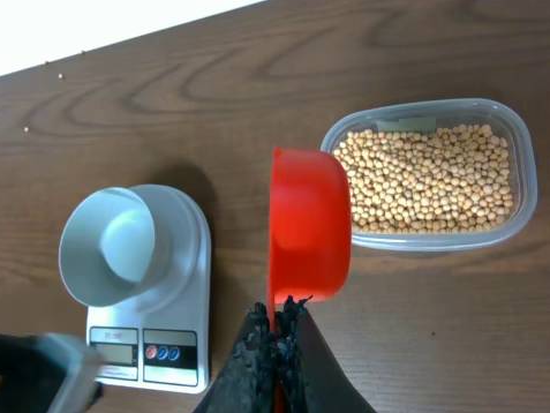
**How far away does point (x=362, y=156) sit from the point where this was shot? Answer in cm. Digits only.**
33.0

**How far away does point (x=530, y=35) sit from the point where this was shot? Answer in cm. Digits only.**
36.6

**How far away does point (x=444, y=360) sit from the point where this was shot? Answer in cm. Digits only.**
32.6

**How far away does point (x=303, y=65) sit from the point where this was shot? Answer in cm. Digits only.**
43.8

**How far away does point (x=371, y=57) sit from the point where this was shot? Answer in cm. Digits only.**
41.3

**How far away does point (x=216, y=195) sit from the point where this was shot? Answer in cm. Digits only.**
43.6

